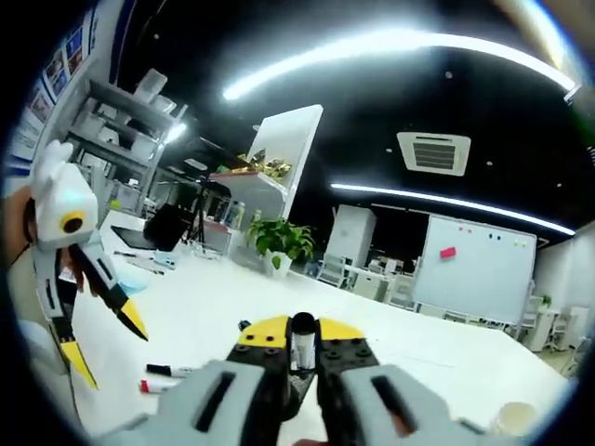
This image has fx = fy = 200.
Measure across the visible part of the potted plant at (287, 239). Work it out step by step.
Actual size ≈ 30.5 cm
Endpoints: (260, 253), (310, 229)
Apparent size = √((310 − 260)² + (253 − 229)²) = 55 px
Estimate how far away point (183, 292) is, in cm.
40.3
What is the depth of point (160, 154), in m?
1.615
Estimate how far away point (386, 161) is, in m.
2.998
